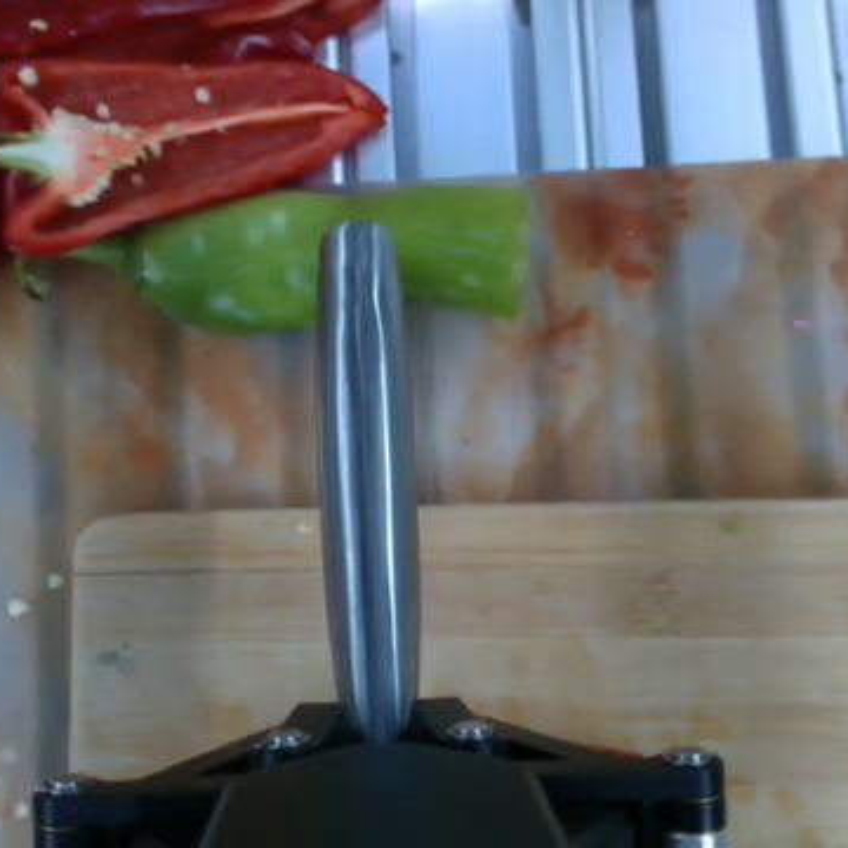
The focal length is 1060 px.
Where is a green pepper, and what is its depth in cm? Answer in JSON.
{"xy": [220, 262], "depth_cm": 32.2}
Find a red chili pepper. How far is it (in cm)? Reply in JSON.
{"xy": [161, 140], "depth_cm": 32.4}
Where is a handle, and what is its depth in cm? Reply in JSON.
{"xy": [371, 566], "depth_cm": 15.4}
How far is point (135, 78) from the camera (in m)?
0.323
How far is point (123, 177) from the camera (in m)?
0.319
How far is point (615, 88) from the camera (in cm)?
34.8
